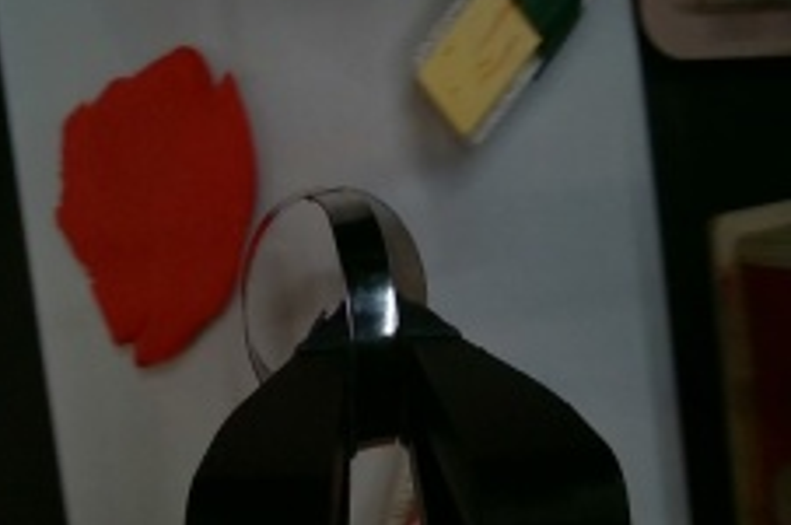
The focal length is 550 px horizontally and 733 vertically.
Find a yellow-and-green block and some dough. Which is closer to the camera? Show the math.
Yellow-and-green block: pixel (519, 22), depth ≈ 20.1 cm
Dough: pixel (155, 197), depth ≈ 23.8 cm
Depths: 20.1 < 23.8
Closer: yellow-and-green block
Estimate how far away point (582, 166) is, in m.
0.23
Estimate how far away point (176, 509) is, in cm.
24.6
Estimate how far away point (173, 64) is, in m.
0.23
